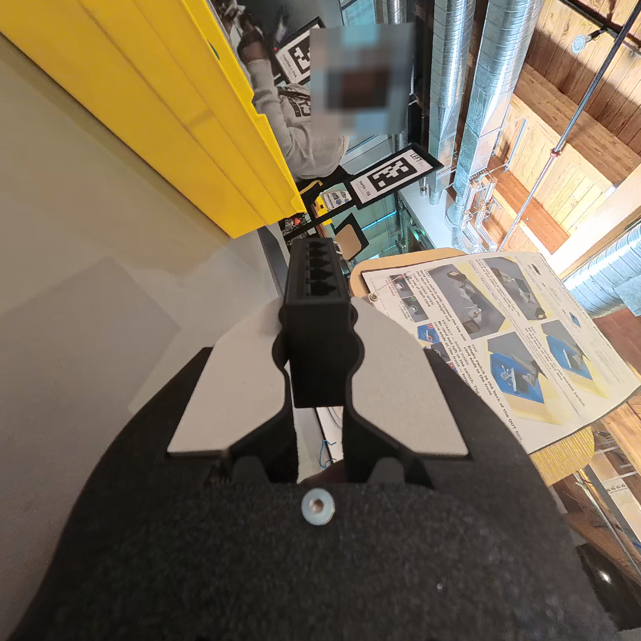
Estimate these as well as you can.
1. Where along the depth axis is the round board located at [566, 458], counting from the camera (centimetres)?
The depth is 32.0 centimetres.
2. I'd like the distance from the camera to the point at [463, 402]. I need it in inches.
Around 2.9 inches.
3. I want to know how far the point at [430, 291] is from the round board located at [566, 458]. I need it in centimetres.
It's about 25.7 centimetres.
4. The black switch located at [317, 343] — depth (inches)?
Approximately 4.0 inches.
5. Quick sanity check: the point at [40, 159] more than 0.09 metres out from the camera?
yes
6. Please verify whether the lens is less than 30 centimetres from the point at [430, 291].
no
